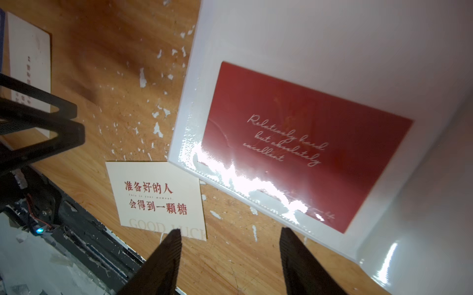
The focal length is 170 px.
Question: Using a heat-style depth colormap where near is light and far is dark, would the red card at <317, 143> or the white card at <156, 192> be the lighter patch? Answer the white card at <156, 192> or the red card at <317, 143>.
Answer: the red card

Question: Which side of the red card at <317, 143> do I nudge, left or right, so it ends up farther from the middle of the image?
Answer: left

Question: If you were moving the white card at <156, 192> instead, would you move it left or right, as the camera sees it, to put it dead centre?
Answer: right

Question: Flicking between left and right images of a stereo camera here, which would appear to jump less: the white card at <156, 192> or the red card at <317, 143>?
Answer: the white card

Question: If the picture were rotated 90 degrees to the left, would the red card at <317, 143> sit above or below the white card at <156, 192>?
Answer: above

